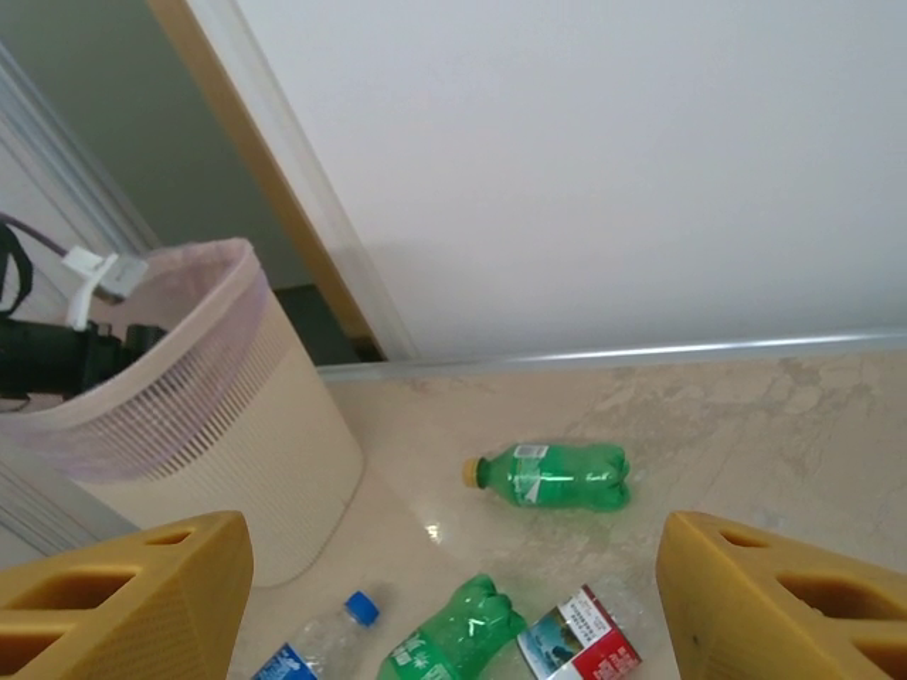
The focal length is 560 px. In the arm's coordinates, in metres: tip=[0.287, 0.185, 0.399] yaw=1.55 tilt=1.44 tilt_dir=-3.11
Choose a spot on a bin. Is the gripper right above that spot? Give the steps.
Bin: at (211, 425)
Going straight down, the gripper lands: below the image
Gap right in the image ≈ -0.290 m
Gap up in the image ≈ 0.289 m
Image right, in the arm's axes = (cos(yaw), sin(yaw)) = (cos(1.55), sin(1.55)) = (0.021, 1.000)
Image up, in the arm's axes = (-sin(yaw), cos(yaw)) = (-1.000, 0.021)
Move = gap right × image right + gap up × image up = -0.290 × (0.021, 1.000) + 0.289 × (-1.000, 0.021) = (-0.295, -0.284) m
Goal = tip + move = (0.287, 0.185) + (-0.295, -0.284) = (-0.008, -0.099) m
Length of the move = √((-0.295)² + (-0.284)²) = 0.409 m
Lined up (within 0.02 m)? 0.409 ≥ 0.02, so no
